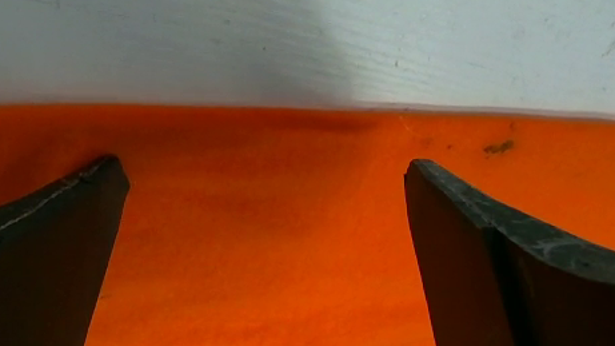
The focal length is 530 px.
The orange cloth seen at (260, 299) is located 67 mm from the end effector's fingertips.
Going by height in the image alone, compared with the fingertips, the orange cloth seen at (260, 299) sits lower.
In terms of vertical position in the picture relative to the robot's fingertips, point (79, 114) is further up.
